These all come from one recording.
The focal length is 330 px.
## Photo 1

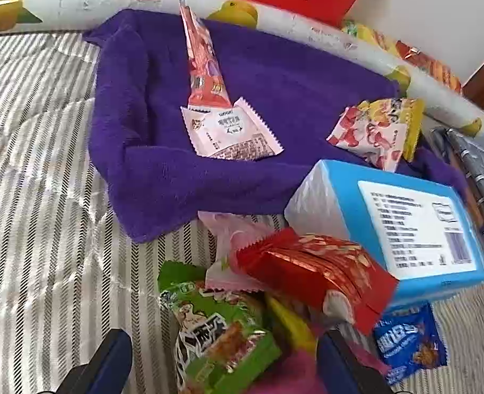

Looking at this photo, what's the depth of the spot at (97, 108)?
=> 0.178 m
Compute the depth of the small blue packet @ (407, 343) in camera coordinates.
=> 0.189 m
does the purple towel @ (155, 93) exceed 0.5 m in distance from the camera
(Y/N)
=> N
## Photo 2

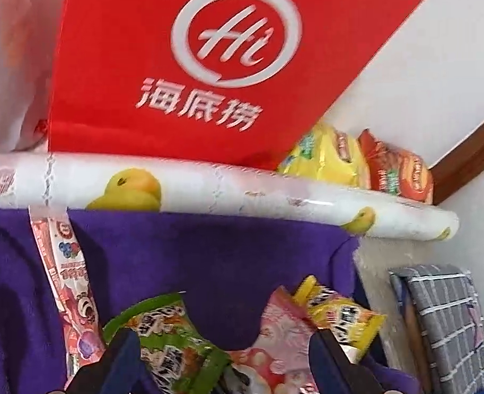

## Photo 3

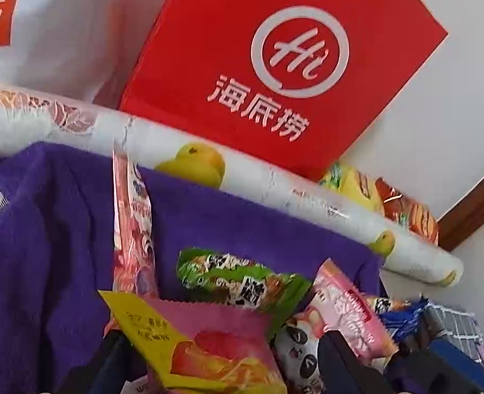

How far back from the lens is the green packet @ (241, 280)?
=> 0.180 m
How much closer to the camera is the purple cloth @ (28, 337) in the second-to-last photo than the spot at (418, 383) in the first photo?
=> 0.030 m
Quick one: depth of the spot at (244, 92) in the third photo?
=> 0.274 m
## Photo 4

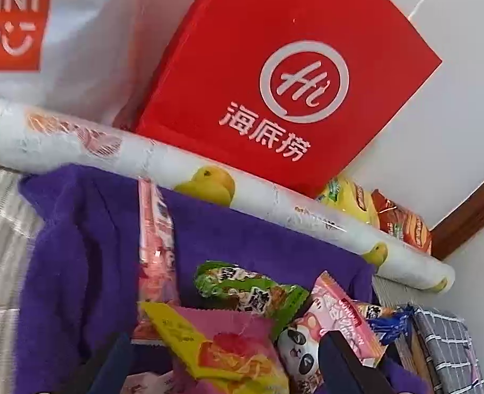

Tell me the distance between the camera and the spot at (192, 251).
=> 0.270 m
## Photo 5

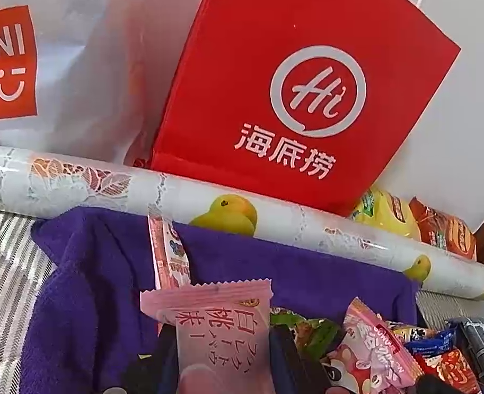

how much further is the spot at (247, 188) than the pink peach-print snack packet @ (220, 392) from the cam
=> 0.221 m
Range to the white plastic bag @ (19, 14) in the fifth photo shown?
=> 0.155 m
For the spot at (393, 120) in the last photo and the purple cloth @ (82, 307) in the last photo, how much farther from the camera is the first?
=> 0.126 m
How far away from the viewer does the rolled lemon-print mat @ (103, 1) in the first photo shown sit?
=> 0.260 m
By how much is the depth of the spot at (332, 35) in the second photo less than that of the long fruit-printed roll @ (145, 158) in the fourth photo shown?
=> 0.036 m
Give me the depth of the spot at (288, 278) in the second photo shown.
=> 0.293 m
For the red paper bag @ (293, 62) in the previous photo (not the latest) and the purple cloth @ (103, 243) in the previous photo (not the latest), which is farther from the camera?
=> the red paper bag
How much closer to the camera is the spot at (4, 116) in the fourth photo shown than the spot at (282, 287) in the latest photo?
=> 0.086 m
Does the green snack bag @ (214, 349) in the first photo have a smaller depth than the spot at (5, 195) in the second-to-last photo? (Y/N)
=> Y
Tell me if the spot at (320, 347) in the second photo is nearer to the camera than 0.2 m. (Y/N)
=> Y
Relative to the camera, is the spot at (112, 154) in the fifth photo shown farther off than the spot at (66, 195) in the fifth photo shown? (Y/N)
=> Y
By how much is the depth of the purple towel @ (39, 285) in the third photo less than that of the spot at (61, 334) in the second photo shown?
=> 0.038 m
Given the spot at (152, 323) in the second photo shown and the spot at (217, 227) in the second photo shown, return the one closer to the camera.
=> the spot at (152, 323) in the second photo shown
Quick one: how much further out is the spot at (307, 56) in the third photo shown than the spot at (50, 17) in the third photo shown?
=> 0.083 m
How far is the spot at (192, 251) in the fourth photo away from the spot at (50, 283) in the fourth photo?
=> 0.139 m
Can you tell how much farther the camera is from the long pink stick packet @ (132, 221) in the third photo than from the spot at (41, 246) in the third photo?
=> 0.038 m
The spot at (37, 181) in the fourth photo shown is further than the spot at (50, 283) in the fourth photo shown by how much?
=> 0.072 m
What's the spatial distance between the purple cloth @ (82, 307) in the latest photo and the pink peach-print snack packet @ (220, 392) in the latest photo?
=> 0.103 m
